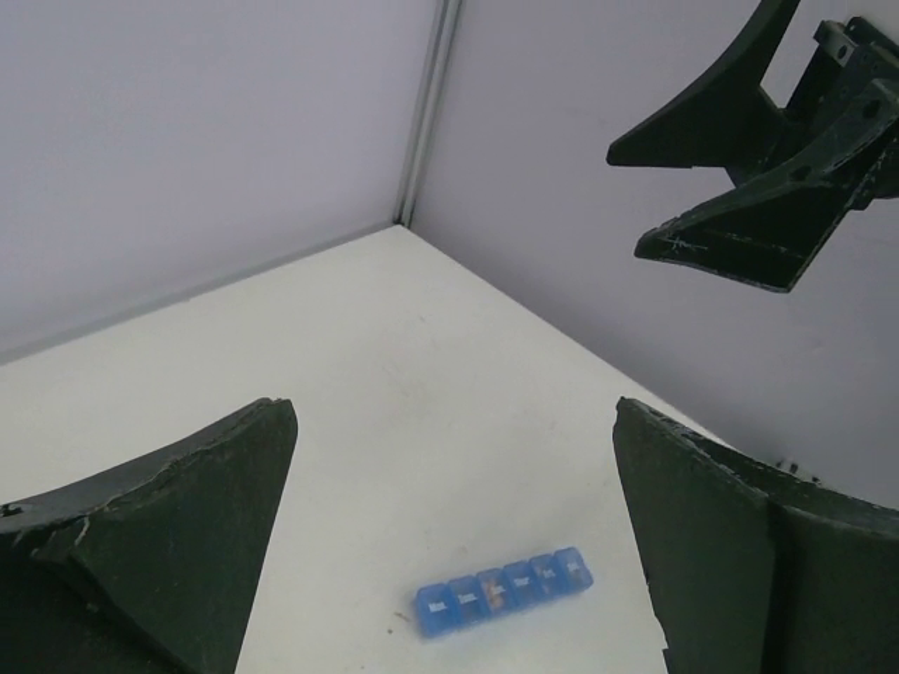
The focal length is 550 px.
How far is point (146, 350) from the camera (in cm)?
62.5
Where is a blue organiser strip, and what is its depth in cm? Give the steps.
Pixel: (447, 607)
Edges: (496, 569), (509, 612)
Apparent size = √((509 - 496)² + (612 - 569)²) = 45 px
Real size ≈ 3.8 cm
Depth = focal length · real size / apparent size = 550 · 3.8 / 45 = 46.4 cm
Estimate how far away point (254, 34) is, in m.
0.60
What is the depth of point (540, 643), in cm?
48.6
